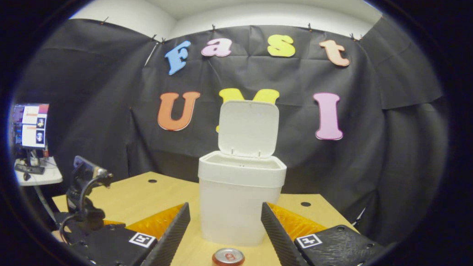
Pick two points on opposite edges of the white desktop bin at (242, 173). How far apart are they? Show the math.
Actual size ≈ 18.4 cm
Opposite edges: (198, 169), (284, 176)
Size in the image = sqrt((284 - 198)^2 + (176 - 169)^2) = 86 px
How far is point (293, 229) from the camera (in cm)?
8.4
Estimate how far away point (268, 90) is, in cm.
78.3
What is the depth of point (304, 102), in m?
0.718
